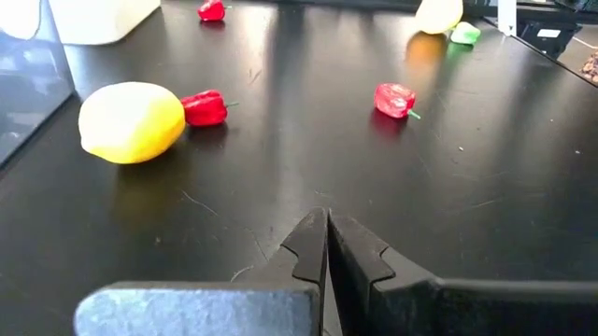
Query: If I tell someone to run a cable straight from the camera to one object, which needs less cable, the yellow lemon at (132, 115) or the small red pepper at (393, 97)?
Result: The yellow lemon
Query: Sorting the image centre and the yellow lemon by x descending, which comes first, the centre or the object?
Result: The centre
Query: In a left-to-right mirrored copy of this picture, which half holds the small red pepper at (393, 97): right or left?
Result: Left
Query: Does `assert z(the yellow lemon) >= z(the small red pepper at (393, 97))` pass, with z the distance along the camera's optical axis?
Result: No
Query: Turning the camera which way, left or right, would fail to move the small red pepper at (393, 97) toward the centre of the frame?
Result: Left
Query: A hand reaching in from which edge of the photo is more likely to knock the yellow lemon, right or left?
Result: Left
